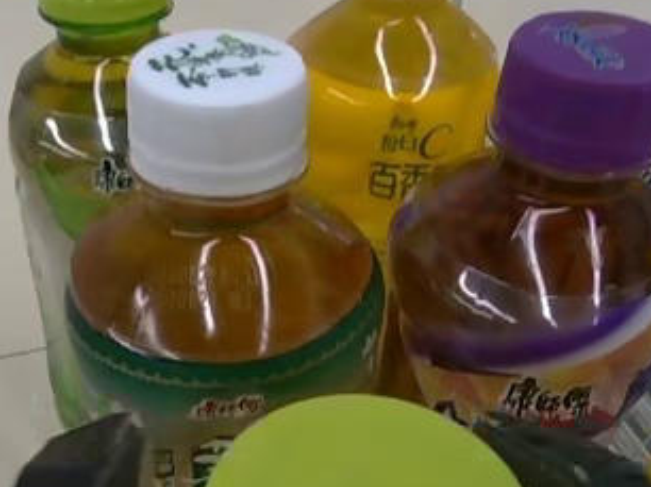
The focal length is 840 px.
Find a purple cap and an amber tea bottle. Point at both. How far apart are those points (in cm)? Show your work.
Purple cap: at (590, 81), depth ≈ 13.1 cm
Amber tea bottle: at (226, 296), depth ≈ 14.1 cm
Offset in the image plane ≈ 6.6 cm
Depth offset = 14.1 - 13.1 = 1.0 cm
Total distance = √(offset in the image plane² + depth offset²) = √(6.6² + 1.0²) = 6.7 cm
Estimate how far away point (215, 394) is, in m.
0.144
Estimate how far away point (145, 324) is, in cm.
14.3
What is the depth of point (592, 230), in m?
0.147
